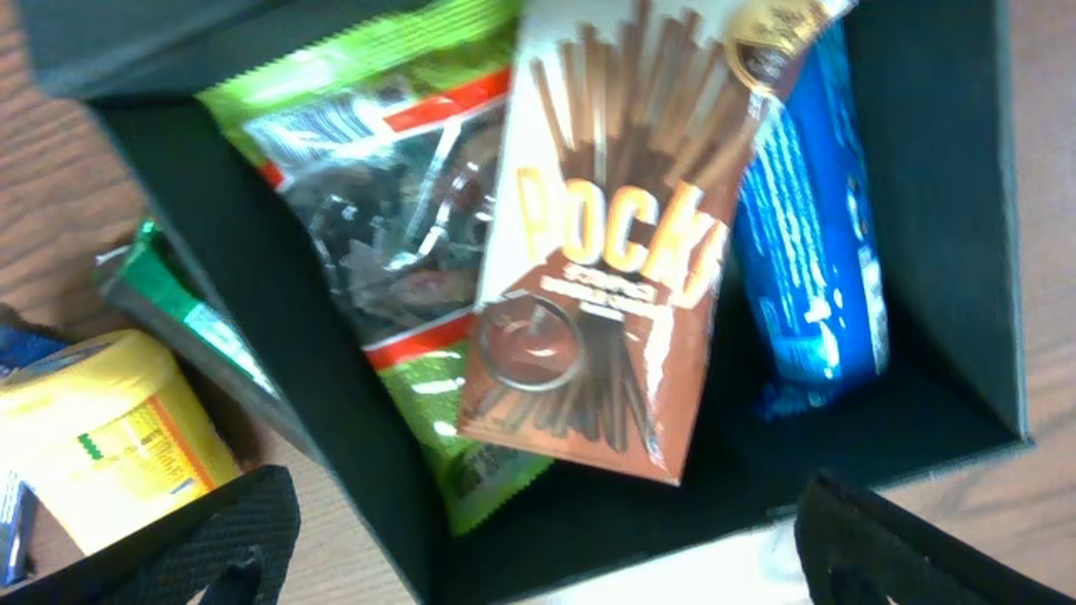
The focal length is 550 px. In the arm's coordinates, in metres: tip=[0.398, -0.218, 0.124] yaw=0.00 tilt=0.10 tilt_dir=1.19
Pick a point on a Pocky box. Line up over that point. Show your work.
Pocky box: at (651, 83)
Where the gripper would land: (530, 336)
Offset right in the image: about 0.029 m
Offset up in the image: about 0.069 m
Image right, in the arm's axes = (cos(yaw), sin(yaw)) = (cos(0.00), sin(0.00)) = (1.000, 0.000)
Image up, in the arm's axes = (-sin(yaw), cos(yaw)) = (0.000, 1.000)
Move = offset right * image right + offset up * image up = 0.029 * (1.000, 0.000) + 0.069 * (0.000, 1.000) = (0.029, 0.069) m
New position = tip + move = (0.398, -0.218) + (0.029, 0.069) = (0.427, -0.149) m
Length of the move = sqrt(0.029^2 + 0.069^2) = 0.075 m
Lined up already (within 0.02 m)? 0.075 >= 0.02, so no
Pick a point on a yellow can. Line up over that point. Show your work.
Yellow can: at (118, 452)
Where the gripper would land: (530, 336)
Offset right in the image: about -0.143 m
Offset up in the image: about -0.051 m
Image right, in the arm's axes = (cos(yaw), sin(yaw)) = (cos(0.00), sin(0.00)) = (1.000, 0.000)
Image up, in the arm's axes = (-sin(yaw), cos(yaw)) = (0.000, 1.000)
Move = offset right * image right + offset up * image up = -0.143 * (1.000, 0.000) + (-0.051) * (0.000, 1.000) = (-0.143, -0.051) m
New position = tip + move = (0.398, -0.218) + (-0.143, -0.051) = (0.255, -0.269) m
Length of the move = sqrt((-0.143)^2 + (-0.051)^2) = 0.152 m
Lined up already (within 0.02 m)? 0.152 >= 0.02, so no
